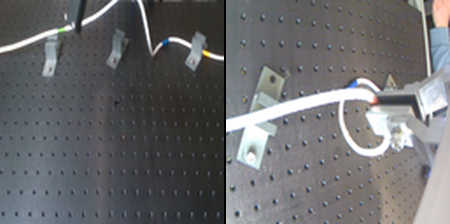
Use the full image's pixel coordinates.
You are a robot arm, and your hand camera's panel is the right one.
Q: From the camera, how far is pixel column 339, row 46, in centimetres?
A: 28.0 centimetres
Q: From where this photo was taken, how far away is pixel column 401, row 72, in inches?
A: 15.3 inches
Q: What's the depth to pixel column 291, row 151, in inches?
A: 9.1 inches
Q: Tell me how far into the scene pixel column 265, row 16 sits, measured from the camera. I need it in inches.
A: 8.2 inches
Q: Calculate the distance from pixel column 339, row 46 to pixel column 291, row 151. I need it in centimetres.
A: 13.9 centimetres
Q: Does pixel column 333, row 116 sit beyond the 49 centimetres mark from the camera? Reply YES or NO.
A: NO
